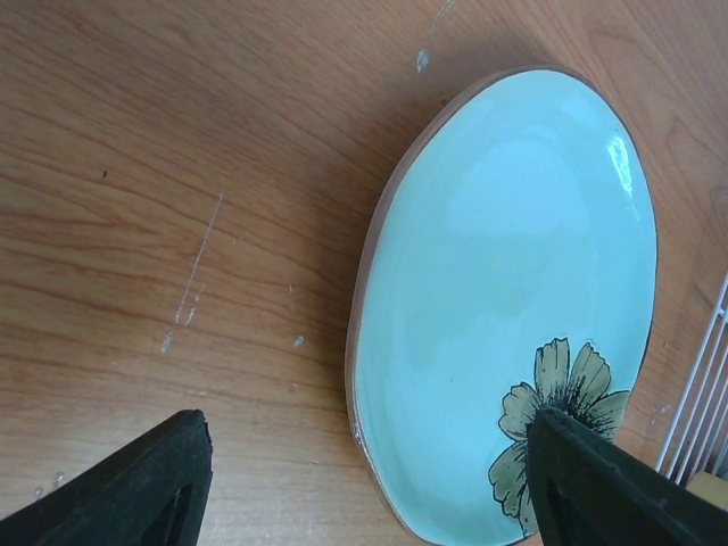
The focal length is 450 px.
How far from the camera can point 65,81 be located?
3.94 inches

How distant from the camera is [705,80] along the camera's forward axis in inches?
11.90

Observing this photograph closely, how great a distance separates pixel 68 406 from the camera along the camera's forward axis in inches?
4.26

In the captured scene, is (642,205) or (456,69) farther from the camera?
(642,205)

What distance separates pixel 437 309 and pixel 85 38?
0.133 meters

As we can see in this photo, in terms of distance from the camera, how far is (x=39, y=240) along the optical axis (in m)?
0.101

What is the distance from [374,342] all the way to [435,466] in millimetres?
70

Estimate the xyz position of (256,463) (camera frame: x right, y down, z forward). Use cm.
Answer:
(-3.3, 6.0, 14.0)

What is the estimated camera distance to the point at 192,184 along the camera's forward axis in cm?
11.9

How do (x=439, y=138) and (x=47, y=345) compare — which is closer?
(x=47, y=345)

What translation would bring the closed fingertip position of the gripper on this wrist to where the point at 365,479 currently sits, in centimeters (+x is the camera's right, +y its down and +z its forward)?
(0.1, 4.3, 7.2)

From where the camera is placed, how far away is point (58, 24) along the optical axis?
98mm

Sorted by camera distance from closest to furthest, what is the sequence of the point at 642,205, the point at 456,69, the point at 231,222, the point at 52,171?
1. the point at 52,171
2. the point at 231,222
3. the point at 456,69
4. the point at 642,205

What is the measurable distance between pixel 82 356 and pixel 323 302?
2.73 inches

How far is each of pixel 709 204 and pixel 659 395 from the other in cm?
15.0

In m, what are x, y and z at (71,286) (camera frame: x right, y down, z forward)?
(-0.069, 0.003, 0.106)

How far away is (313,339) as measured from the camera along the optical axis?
147mm

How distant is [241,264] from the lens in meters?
0.130

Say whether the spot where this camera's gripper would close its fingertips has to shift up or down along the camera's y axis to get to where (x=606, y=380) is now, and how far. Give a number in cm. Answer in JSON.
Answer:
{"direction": "down", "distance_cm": 2.2}

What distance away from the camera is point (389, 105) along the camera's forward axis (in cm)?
15.3

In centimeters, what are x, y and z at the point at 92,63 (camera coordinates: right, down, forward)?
(-6.2, -4.9, 10.3)

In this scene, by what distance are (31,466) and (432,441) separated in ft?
0.422

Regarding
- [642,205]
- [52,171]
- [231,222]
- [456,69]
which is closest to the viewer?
[52,171]

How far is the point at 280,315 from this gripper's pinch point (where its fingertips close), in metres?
0.055

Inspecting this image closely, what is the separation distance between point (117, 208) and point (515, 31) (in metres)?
0.170

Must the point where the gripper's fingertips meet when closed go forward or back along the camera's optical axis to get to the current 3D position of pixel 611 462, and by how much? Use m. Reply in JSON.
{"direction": "back", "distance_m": 0.027}

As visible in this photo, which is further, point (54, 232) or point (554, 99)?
point (554, 99)
